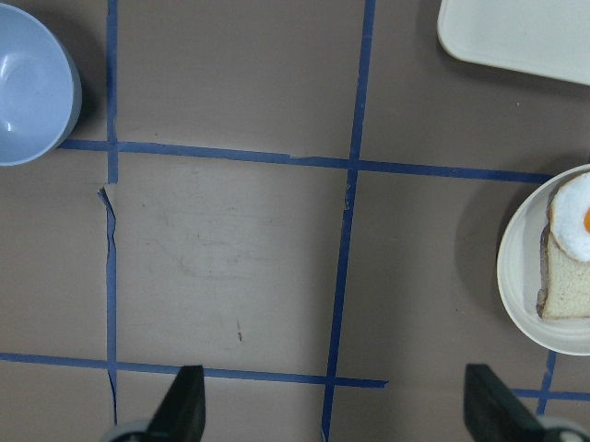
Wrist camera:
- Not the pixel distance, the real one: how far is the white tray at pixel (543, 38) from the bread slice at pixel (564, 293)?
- It's about 10.0 in.
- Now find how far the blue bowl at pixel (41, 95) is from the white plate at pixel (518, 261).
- Approximately 19.7 in.
